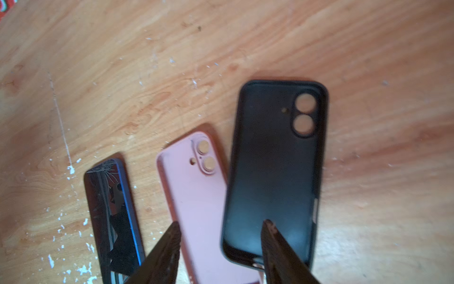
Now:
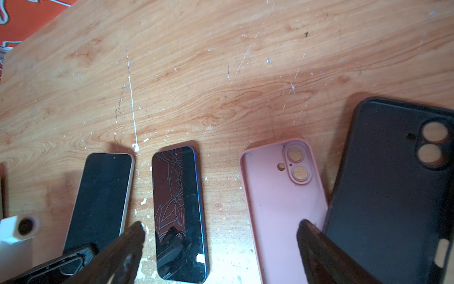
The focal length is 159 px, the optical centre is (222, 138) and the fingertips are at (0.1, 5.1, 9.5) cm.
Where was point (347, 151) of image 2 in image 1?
[239, 136]
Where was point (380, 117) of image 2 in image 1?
[261, 98]
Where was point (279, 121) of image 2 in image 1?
[187, 117]
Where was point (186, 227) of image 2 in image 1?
[121, 238]
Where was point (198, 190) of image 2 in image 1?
[127, 200]
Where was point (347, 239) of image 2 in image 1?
[248, 217]
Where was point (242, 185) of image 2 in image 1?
[161, 186]
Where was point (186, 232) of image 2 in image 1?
[122, 242]
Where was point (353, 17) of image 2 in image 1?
[234, 6]
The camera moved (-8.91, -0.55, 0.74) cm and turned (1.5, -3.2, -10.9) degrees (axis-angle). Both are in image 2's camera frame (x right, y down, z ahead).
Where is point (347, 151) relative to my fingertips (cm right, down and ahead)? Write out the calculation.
In image 1: (239, 136)
Lens distortion: small
Without the rotation = (239, 136) rotated by (-1.5, 3.2, 10.9) degrees = (248, 144)
Parallax in x = 248 − 347 = -99 px
Pixels from centre = 248 − 222 = 26 px
Depth = (focal length × move right − pixels from centre × move ahead) ÷ parallax = (159 × (-8.91) − 26 × 0.74) ÷ (-99) = (-1416.69 − 19.24) ÷ (-99) = -1435.93 ÷ (-99) = 14.5 cm
Right of the camera = (x − centre x) × depth ÷ focal length = (347 − 222) × 14.5 ÷ 159 = 11.4 cm
Down from the camera = (y − centre y) × depth ÷ focal length = (151 − 138) × 14.5 ÷ 159 = 1.2 cm
Offset = (right, down, depth) − fingertips = (11.4, 1.2, 14.5) − (0.1, 5.1, 9.5) = (11.3, -3.9, 5.0) cm
Would closing now pinch that exact spot? no
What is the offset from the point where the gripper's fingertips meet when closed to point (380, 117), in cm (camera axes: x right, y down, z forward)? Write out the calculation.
In image 1: (261, 98)
Lens distortion: small
Without the rotation = (261, 98) rotated by (-1.5, 3.2, 10.9) degrees = (277, 111)
Parallax in x = 277 − 380 = -103 px
Pixels from centre = 277 − 222 = 55 px
Depth = (focal length × move right − pixels from centre × move ahead) ÷ parallax = (159 × (-8.91) − 55 × 0.74) ÷ (-103) = (-1416.69 − 40.7) ÷ (-103) = -1457.39 ÷ (-103) = 14.1 cm
Right of the camera = (x − centre x) × depth ÷ focal length = (380 − 222) × 14.1 ÷ 159 = 14.0 cm
Down from the camera = (y − centre y) × depth ÷ focal length = (117 − 138) × 14.1 ÷ 159 = -1.9 cm
Offset = (right, down, depth) − fingertips = (14.0, -1.9, 14.1) − (0.1, 5.1, 9.5) = (13.9, -7.0, 4.6) cm
Would closing now pinch that exact spot? no
